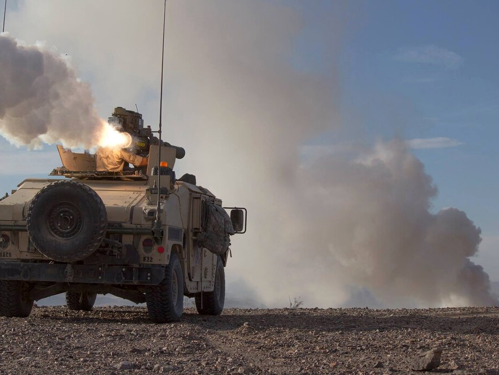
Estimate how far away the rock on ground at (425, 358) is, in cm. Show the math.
Edge pixels: (411, 366), (442, 352)
True size ≈ 33.7 cm
Size in the image = √((442 - 411)² + (366 - 352)²) = 34 px
Focal length ≈ 800 px
Depth = focal length × true size / size in the image = 800 × 33.7 / 34 = 792.9 cm
